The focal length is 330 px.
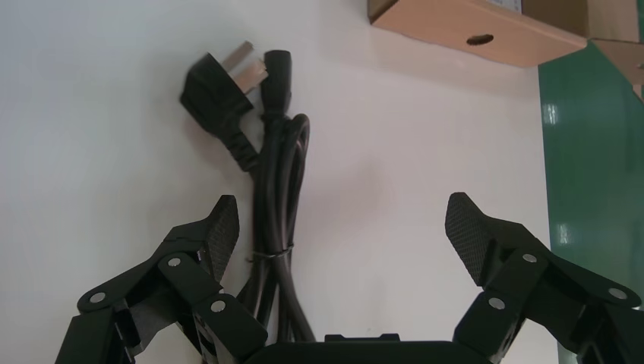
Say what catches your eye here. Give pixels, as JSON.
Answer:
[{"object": "power cable", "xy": [277, 167]}]

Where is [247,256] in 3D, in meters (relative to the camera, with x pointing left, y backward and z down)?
(0.043, -0.187, 0.040)

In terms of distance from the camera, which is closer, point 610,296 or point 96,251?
point 610,296

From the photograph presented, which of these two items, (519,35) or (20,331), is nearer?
(20,331)

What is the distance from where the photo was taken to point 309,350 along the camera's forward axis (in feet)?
0.219

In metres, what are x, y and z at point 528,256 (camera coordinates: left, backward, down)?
(-0.061, -0.098, 0.021)

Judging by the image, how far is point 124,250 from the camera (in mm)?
158

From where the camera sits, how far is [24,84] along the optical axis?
14.4 cm

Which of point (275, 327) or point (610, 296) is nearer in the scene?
point (610, 296)

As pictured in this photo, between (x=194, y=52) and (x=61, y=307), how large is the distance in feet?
0.458

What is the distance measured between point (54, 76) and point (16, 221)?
2.62 inches

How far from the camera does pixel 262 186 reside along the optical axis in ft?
0.563

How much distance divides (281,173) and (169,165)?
58 mm

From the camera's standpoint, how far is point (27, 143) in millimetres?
143

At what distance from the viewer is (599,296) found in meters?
0.085

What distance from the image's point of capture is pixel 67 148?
151mm

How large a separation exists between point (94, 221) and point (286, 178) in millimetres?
92

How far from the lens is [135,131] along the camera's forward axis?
0.165m
